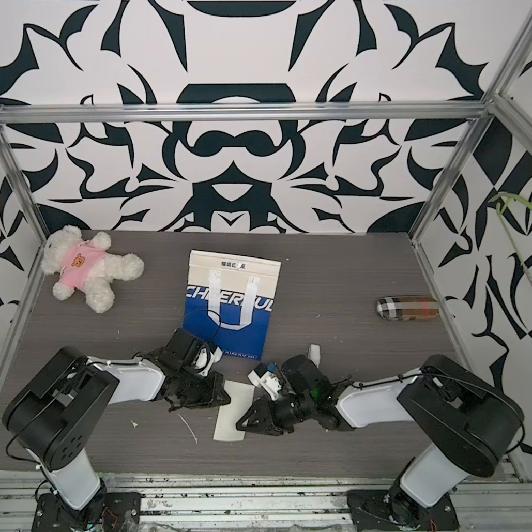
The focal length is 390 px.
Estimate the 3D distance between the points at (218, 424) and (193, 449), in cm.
7.3
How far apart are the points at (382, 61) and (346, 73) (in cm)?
8.2
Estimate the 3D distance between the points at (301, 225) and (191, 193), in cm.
36.8
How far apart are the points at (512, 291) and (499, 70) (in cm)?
49.9
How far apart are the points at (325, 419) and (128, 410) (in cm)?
44.0
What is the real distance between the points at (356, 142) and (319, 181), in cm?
14.2
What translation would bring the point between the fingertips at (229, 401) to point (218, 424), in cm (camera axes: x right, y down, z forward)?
-2.5, 4.0, -3.1
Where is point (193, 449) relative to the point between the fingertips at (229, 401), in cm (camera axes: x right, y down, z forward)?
-7.9, 8.2, -5.6
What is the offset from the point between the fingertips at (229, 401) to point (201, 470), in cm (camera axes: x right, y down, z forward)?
-6.2, 11.4, -8.3
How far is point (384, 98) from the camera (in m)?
0.941
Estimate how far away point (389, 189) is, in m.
1.147
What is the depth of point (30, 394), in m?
0.490
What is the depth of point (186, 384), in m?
0.790
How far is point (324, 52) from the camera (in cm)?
85.8
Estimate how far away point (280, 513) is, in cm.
76.6
